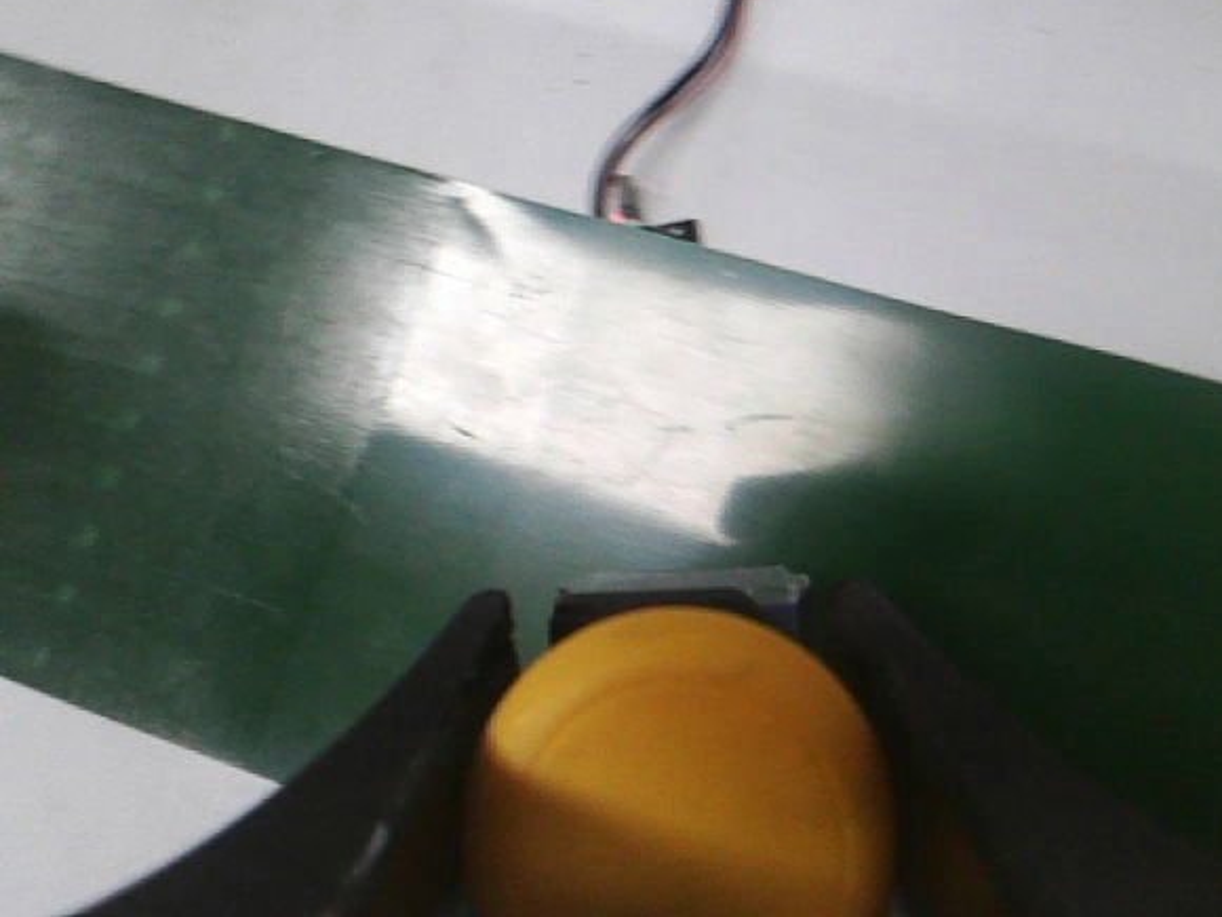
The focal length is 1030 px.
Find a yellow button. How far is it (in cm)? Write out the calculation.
Position in the image: (681, 768)
Endpoints: (475, 762), (881, 762)
Size in pixels = 881 - 475 = 406 px
Actual size ~ 3.4 cm
Distance = focal length * actual size / size in pixels = 1030 * 3.4 / 406 = 8.6 cm
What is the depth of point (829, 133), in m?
0.31
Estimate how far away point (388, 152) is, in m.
0.33
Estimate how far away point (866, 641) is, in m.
0.10
